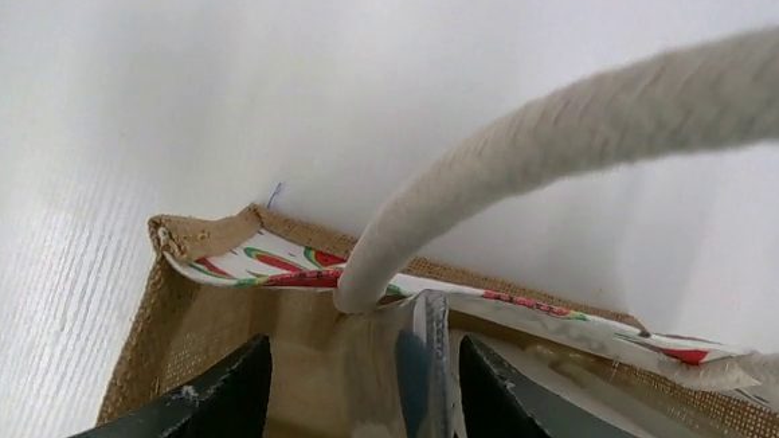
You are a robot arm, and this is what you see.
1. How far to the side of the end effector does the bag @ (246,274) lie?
Left 3.0 cm.
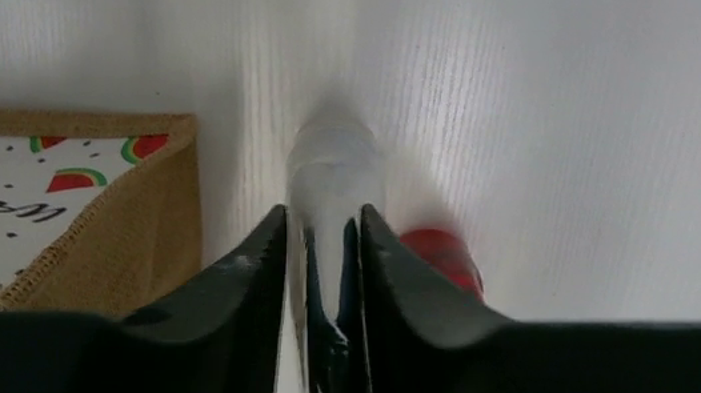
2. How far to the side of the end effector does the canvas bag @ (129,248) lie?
Left 7.4 cm.
